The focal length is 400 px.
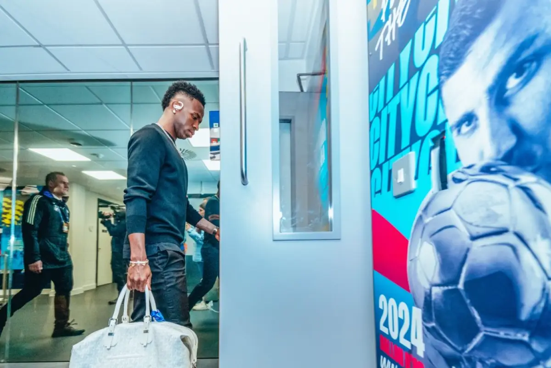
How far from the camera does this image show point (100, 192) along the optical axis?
4098mm

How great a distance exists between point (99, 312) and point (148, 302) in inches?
130

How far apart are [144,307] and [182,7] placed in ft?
6.50

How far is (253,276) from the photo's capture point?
1.24 metres

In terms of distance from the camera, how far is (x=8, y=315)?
3701 mm

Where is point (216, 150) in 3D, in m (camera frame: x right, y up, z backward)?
(-0.48, 0.28, -3.26)

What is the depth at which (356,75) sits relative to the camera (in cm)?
133

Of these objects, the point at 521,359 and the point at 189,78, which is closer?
the point at 521,359

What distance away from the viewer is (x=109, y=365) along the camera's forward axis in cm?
112

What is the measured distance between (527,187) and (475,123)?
0.17 m

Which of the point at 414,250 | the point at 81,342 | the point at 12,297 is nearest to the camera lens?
the point at 414,250

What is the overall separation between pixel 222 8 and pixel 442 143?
87 centimetres

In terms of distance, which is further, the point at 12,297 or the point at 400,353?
the point at 12,297

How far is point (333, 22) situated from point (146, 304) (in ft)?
3.63

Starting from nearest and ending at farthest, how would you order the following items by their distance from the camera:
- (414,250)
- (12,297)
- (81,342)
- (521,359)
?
(521,359)
(414,250)
(81,342)
(12,297)

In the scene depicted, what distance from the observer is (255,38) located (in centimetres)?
132

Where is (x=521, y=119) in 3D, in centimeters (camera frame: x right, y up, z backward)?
(38, 10, -61)

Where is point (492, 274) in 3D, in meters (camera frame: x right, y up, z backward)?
(0.37, -0.16, -0.68)

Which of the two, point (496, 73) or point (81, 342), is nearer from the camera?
point (496, 73)

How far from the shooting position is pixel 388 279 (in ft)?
3.70

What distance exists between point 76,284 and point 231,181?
337 cm

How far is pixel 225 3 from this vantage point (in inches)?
51.9

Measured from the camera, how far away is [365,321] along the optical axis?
1.23 meters
